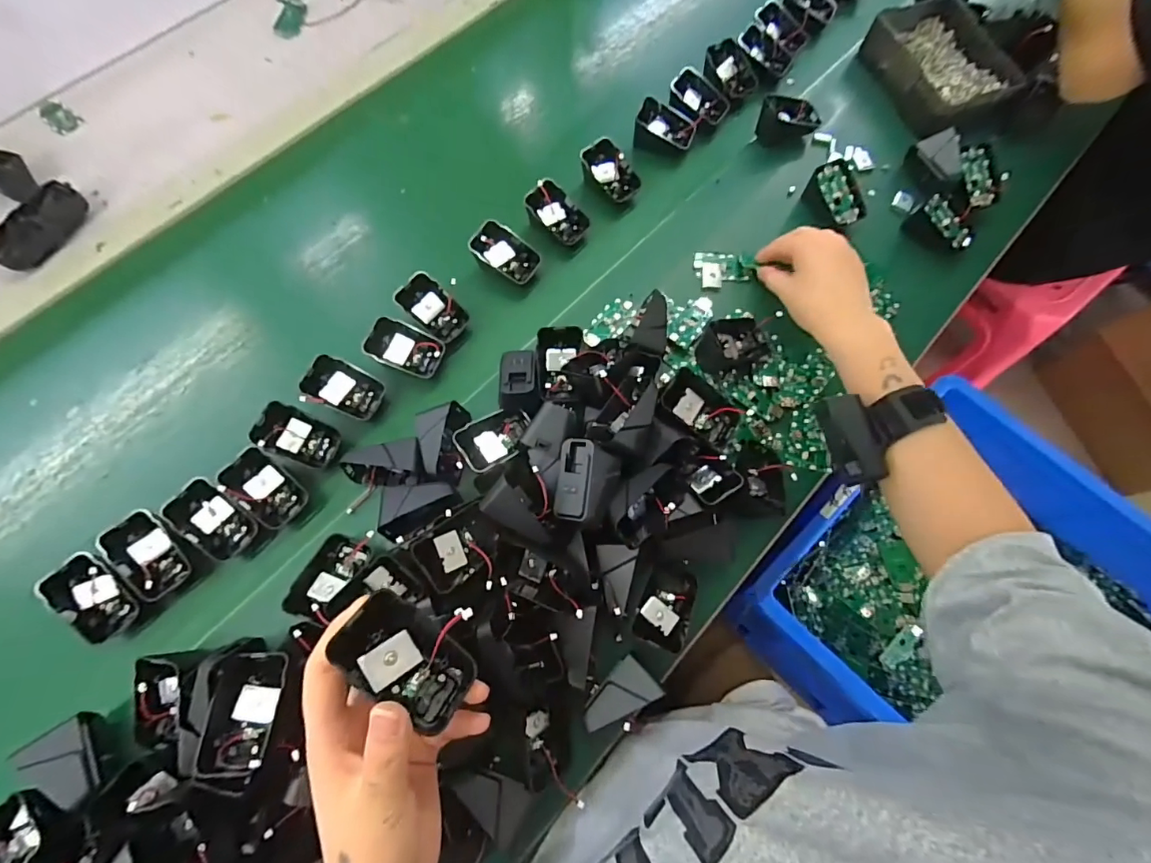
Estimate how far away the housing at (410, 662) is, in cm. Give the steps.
Edge pixels: (347, 621), (463, 703)
Actual size: about 7.5 cm
Size in the image = sqrt((463 - 347)^2 + (703 - 621)^2) = 142 px
Focal length: about 490 px
Depth = focal length * actual size / size in the image = 490 * 7.5 / 142 = 25.9 cm
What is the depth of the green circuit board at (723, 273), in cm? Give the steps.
Edge pixels: (692, 268), (755, 268)
Actual size: about 6.8 cm
Size in the image = 755 - 692 = 63 px
Depth = focal length * actual size / size in the image = 490 * 6.8 / 63 = 52.9 cm
